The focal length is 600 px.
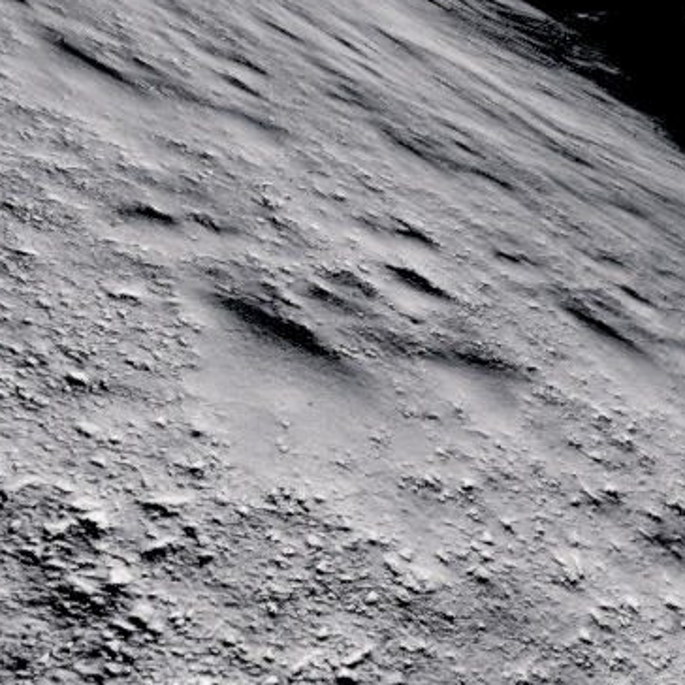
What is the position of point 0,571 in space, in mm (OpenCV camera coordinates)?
(-1256, 869, 2340)

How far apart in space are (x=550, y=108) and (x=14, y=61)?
49.4 ft

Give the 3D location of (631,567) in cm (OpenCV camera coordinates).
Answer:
(189, 146, 355)

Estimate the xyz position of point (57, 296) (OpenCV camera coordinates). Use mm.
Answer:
(-1571, -221, 3731)

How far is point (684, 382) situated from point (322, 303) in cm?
437

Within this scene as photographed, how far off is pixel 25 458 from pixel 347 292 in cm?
284

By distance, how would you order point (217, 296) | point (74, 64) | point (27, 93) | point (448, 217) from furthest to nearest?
point (448, 217), point (74, 64), point (27, 93), point (217, 296)

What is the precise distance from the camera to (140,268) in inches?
168

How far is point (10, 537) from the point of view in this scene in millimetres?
2459

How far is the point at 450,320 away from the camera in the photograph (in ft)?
17.6

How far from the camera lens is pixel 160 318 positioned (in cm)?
390

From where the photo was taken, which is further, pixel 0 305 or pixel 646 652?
pixel 0 305

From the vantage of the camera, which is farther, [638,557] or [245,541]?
[638,557]

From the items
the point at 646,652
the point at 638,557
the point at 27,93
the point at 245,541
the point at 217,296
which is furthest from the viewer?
the point at 27,93

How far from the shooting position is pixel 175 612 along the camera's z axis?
2402mm

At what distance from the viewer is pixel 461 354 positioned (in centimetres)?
496

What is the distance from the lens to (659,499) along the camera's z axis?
431 centimetres

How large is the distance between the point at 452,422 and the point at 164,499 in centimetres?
206

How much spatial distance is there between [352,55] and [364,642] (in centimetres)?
1217

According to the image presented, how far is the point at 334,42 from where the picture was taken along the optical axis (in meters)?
12.9

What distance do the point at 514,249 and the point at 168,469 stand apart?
230 inches

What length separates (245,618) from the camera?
8.10 feet

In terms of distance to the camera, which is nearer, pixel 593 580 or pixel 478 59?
pixel 593 580
